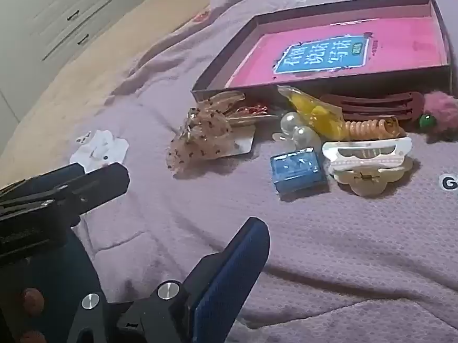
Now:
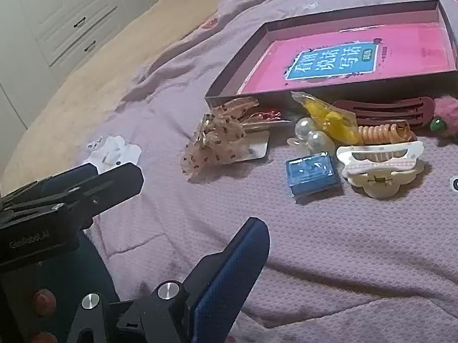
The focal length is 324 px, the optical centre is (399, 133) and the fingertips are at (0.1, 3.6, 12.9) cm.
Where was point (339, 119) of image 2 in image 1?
[326, 113]
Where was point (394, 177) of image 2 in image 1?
[381, 175]
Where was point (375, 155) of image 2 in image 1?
[362, 151]
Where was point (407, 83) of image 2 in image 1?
[397, 78]
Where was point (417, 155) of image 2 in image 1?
[405, 151]
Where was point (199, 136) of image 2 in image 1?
[184, 131]
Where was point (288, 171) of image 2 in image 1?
[273, 167]
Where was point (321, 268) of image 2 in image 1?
[305, 268]
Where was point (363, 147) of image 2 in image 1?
[350, 143]
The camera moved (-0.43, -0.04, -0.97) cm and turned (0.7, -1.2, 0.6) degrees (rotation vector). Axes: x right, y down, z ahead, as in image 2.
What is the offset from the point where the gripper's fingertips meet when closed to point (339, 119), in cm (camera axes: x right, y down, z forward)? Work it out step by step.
Same point in image 1: (326, 113)
Lens distortion: small
Corrected for the turn = (326, 113) rotated by (-0.7, 1.2, -0.6) degrees = (333, 118)
Shift in x = 333 - 339 = -6 px, too small to triangulate
Depth ≈ 28.5 cm
Right of the camera = (x - centre x) × depth / focal length = (339 - 399) × 28.5 / 324 = -5.3 cm
Down from the camera = (y - centre y) × depth / focal length = (119 - 133) × 28.5 / 324 = -1.2 cm
Offset = (right, down, depth) - fingertips = (-5.3, -1.2, 28.5) - (0.1, 3.6, 12.9) = (-5.4, -4.8, 15.6) cm
Is that point where the fingertips would close? no
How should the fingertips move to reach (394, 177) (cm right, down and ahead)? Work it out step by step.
Same point in image 1: (381, 175)
Lens distortion: small
Corrected for the turn = (381, 175) rotated by (-0.7, 1.2, -0.6) degrees = (388, 179)
Shift in x = 388 - 394 = -6 px, too small to triangulate
Depth ≈ 27.0 cm
Right of the camera = (x - centre x) × depth / focal length = (394 - 399) × 27.0 / 324 = -0.4 cm
Down from the camera = (y - centre y) × depth / focal length = (177 - 133) × 27.0 / 324 = 3.7 cm
Offset = (right, down, depth) - fingertips = (-0.4, 3.7, 27.0) - (0.1, 3.6, 12.9) = (-0.5, 0.1, 14.1) cm
Is that point where the fingertips would close? no
